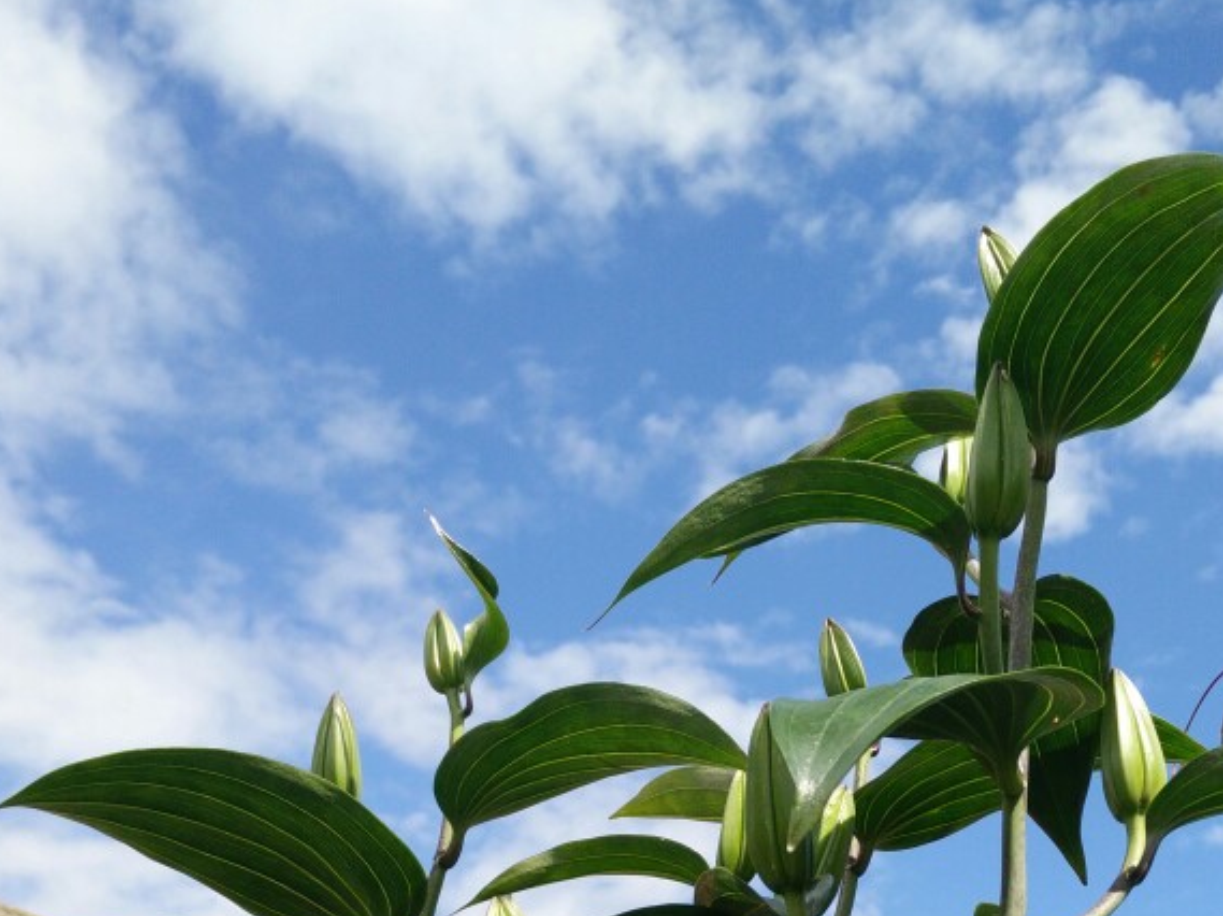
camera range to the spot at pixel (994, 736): 78.0 cm
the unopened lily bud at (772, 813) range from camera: 78.7 cm
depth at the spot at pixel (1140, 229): 77.6 cm
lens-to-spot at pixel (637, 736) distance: 81.9 cm
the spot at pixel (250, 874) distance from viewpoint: 81.5 cm
